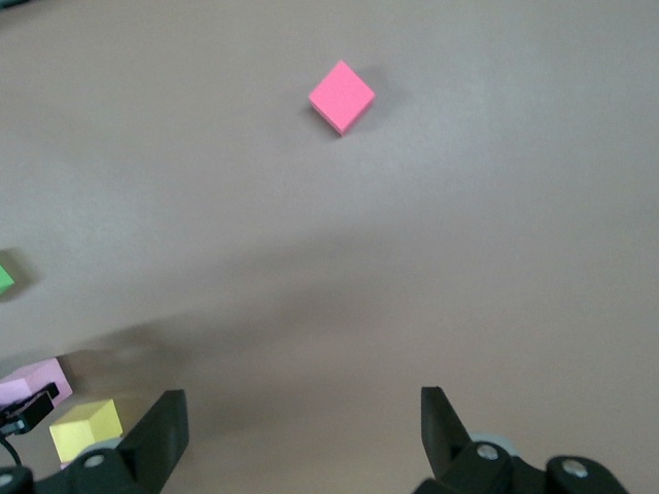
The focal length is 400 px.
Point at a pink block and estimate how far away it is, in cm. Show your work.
Location: (342, 97)
Edges: (323, 116), (360, 79)
Apparent span = √((360 − 323)² + (116 − 79)²) = 52 px
Real span ≈ 6.1 cm
Depth = focal length × real span ÷ apparent span = 400 × 6.1 ÷ 52 = 46.9 cm
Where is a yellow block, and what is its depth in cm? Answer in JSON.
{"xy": [88, 424], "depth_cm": 56.9}
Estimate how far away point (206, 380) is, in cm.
62.3
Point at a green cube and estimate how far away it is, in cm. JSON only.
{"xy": [5, 280], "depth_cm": 60.0}
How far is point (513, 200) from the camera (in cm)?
54.8
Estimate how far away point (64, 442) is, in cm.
57.5
